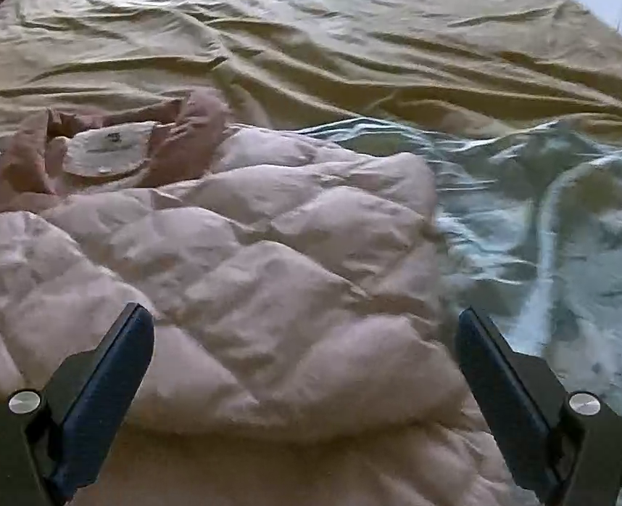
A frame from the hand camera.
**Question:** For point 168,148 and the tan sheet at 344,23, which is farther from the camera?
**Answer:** tan sheet at 344,23

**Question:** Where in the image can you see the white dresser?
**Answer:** Not in view

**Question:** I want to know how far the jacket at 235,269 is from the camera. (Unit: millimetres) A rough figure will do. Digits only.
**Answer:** 235

